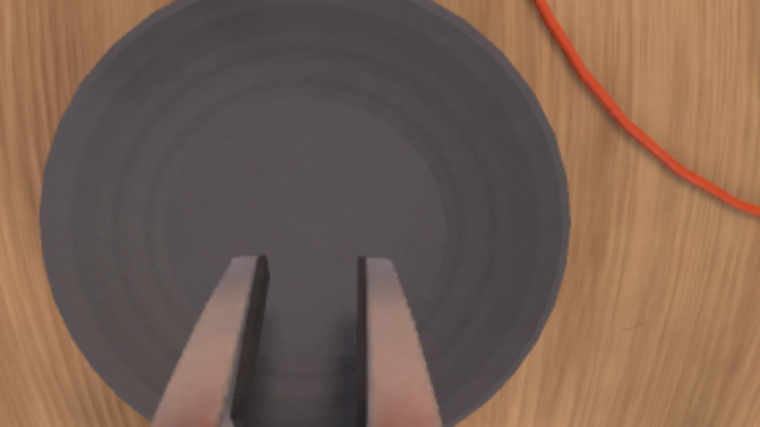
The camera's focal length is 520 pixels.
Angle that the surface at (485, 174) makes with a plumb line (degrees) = 57
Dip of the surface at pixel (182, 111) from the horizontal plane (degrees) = 27
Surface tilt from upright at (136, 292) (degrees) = 60
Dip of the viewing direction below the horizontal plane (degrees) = 70
